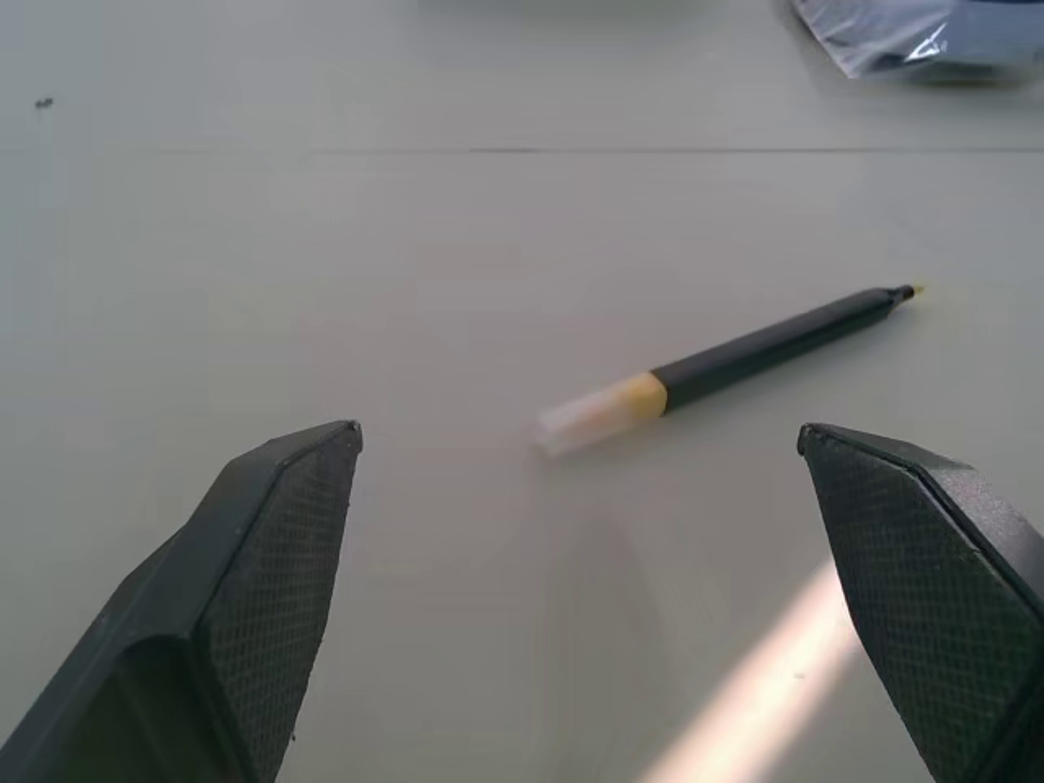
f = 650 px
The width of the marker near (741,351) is 0.01 m.
